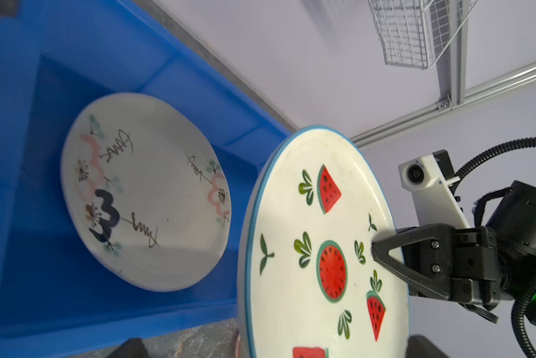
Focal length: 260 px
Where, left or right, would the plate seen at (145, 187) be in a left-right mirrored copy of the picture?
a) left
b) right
b
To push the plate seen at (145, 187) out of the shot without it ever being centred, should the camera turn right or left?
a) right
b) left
a
